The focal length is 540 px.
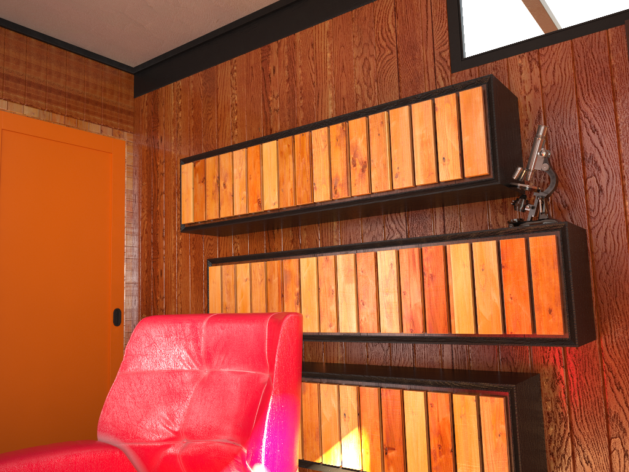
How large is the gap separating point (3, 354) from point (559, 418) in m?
2.68

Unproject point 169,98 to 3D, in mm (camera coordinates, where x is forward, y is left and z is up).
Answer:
(3439, 913, 867)

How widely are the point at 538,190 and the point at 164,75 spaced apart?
2.52 m

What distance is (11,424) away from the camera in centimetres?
287

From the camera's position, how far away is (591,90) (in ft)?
6.48

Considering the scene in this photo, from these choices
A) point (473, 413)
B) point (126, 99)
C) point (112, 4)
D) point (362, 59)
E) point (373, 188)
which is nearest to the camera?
point (473, 413)

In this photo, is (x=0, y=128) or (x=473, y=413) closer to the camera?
(x=473, y=413)

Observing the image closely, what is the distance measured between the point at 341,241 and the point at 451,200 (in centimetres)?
62

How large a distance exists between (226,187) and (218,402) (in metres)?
1.34

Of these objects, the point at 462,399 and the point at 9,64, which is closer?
the point at 462,399

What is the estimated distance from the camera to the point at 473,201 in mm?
2188

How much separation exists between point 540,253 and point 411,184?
523 millimetres

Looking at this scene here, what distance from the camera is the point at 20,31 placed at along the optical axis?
3.07 metres

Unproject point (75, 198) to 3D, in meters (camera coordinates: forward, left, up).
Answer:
(3.29, 1.44, 0.23)

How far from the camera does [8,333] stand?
2905 millimetres

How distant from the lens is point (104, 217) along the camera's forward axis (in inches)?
135

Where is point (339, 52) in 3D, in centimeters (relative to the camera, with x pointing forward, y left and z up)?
(267, -12, 90)

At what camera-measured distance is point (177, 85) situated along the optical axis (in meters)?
3.40

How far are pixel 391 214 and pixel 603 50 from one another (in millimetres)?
1016

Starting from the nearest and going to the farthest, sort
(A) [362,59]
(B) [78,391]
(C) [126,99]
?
(A) [362,59]
(B) [78,391]
(C) [126,99]

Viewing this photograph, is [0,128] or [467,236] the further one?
[0,128]

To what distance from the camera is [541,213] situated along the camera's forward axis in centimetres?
184

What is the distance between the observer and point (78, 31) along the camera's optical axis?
3157 millimetres
